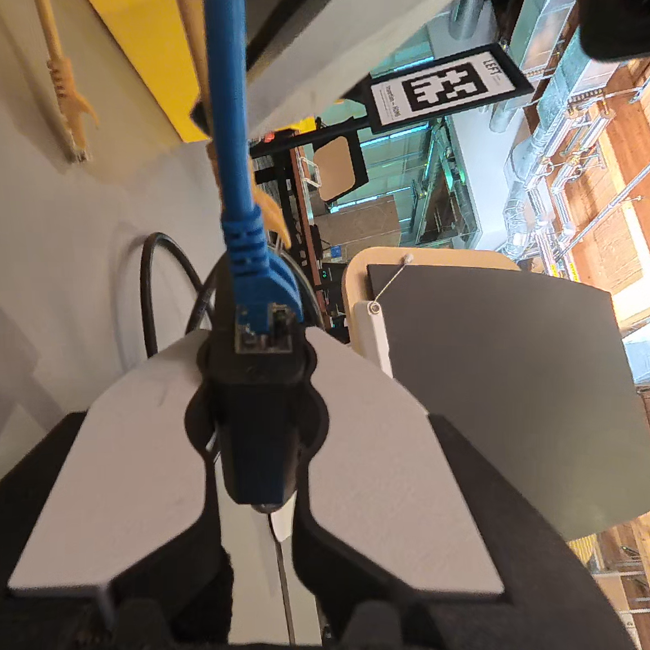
the spot at 48,395 camera distance	14.8 centimeters
the spot at 366,522 to the spot at 48,395 dist	13.2 centimeters
the spot at 549,242 depth	508.5 centimeters
